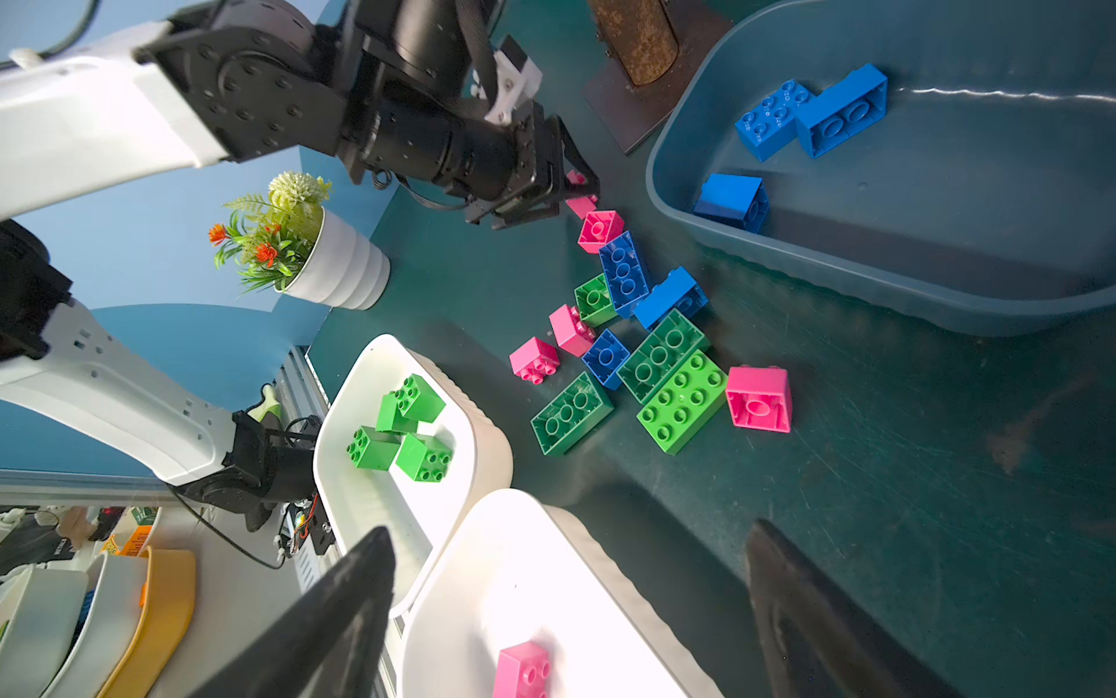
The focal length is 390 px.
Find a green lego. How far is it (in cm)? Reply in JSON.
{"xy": [676, 338], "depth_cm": 28.5}
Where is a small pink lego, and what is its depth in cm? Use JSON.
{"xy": [757, 391], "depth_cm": 22.7}
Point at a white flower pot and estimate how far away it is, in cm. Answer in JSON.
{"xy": [343, 277], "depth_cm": 55.3}
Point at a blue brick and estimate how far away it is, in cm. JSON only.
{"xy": [850, 105], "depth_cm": 26.1}
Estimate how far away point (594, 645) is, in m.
0.262
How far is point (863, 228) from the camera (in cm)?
25.3
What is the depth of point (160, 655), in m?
0.582
